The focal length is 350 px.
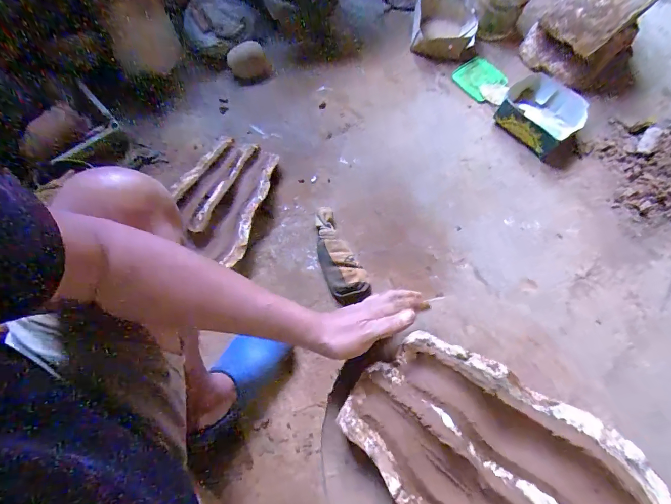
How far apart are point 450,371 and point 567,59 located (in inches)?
40.71

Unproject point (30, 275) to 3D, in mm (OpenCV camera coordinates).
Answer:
(-257, 20, 294)

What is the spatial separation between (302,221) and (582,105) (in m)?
0.819

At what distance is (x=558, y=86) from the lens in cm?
96.9

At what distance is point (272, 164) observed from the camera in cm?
88.8

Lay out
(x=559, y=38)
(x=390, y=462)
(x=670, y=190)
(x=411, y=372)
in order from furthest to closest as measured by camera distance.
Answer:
(x=559, y=38) → (x=670, y=190) → (x=411, y=372) → (x=390, y=462)

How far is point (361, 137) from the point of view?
3.392 ft

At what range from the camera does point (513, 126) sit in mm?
970

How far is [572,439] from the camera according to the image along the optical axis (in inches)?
15.66

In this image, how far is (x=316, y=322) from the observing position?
40.4 cm

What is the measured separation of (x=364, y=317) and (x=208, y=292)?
0.181 metres

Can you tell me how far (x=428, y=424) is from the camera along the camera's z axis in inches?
15.91

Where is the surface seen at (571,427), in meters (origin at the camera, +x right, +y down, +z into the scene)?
(0.277, 0.206, 0.404)

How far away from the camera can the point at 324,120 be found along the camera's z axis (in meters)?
1.030

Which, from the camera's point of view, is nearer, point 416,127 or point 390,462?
point 390,462

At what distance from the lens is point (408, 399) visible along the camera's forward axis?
16.48 inches

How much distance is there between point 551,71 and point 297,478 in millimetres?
1273

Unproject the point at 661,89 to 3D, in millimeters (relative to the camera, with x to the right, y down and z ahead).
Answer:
(1129, -561, 1203)

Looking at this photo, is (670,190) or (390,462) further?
(670,190)

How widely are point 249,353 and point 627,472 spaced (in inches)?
23.35

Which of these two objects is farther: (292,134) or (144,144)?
(292,134)

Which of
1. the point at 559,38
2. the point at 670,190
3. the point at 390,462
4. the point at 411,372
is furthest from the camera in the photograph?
the point at 559,38

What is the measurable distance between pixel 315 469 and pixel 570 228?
0.910 metres
